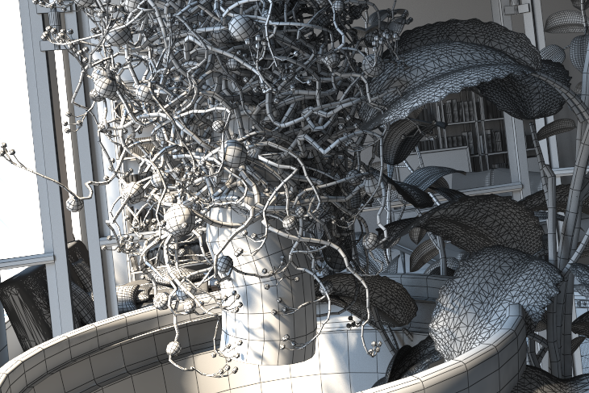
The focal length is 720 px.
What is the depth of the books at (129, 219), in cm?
798.4
